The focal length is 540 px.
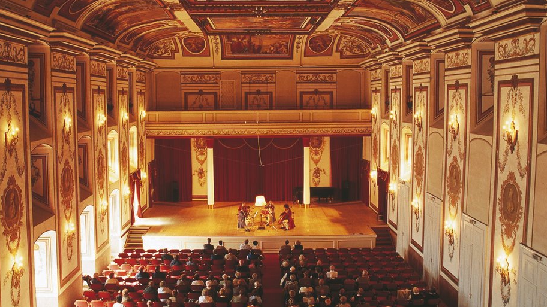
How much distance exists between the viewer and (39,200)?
50.6 ft

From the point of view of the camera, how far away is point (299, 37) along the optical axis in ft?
91.9

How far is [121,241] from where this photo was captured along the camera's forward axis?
23.2 m

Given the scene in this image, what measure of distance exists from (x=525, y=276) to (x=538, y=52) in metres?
4.84

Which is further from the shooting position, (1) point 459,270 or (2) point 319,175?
(2) point 319,175

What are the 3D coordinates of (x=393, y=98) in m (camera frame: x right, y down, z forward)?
(5.24, -2.40, 23.38)

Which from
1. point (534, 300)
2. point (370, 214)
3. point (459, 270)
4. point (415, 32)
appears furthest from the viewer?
point (370, 214)

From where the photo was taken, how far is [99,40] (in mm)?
19619

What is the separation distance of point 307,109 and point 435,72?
499 inches

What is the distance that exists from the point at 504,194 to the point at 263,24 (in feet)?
42.4

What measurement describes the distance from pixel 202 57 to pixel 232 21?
355 inches

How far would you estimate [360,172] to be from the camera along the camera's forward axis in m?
31.4

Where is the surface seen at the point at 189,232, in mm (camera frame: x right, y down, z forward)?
(-3793, 3590, 24223)

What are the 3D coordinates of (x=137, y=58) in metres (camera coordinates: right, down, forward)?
(-6.14, -4.28, 24.23)

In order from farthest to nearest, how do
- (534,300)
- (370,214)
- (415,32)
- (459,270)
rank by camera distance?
(370,214)
(415,32)
(459,270)
(534,300)

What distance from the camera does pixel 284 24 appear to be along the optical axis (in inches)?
877

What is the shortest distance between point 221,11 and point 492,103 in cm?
950

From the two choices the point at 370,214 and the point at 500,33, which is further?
the point at 370,214

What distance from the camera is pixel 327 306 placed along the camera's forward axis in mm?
14605

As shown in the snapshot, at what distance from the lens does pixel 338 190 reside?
31.9m

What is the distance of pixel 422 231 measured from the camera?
1935cm

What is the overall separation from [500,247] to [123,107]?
16659 mm

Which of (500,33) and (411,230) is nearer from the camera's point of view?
(500,33)
